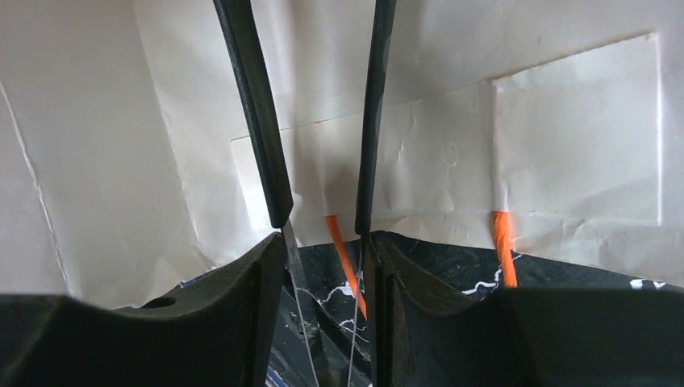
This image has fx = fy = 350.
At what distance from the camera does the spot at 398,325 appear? around 6.3 cm
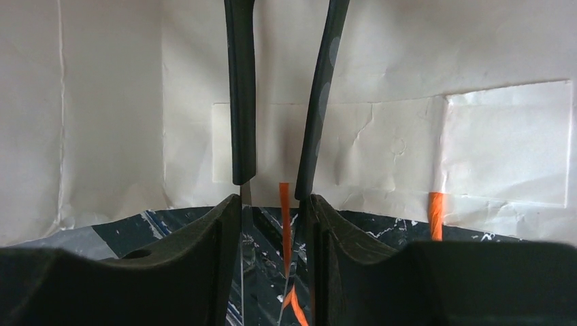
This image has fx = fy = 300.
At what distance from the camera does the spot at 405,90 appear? around 15.2 cm
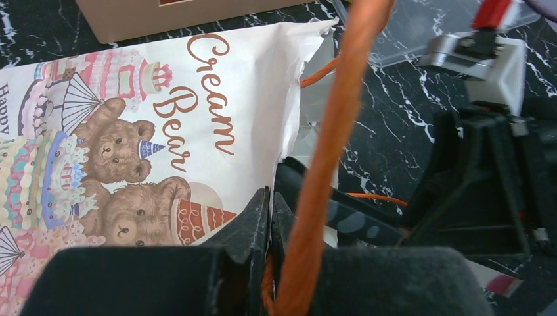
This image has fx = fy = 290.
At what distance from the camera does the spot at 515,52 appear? around 18.0 cm
